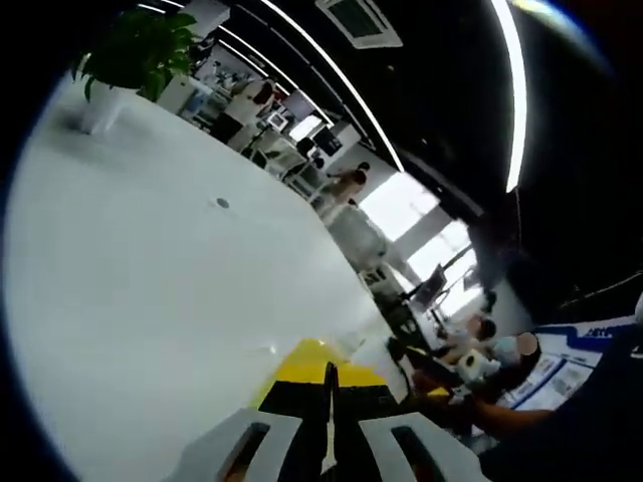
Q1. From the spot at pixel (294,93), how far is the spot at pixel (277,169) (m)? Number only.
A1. 1.24

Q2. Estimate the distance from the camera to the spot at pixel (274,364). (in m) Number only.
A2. 0.29

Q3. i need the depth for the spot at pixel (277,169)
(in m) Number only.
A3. 2.48

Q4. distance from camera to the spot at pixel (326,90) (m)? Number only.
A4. 4.47

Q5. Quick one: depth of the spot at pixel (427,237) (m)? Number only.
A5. 4.39

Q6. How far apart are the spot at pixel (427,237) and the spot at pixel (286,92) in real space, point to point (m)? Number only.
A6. 5.73

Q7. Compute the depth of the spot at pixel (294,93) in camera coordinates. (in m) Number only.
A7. 2.31

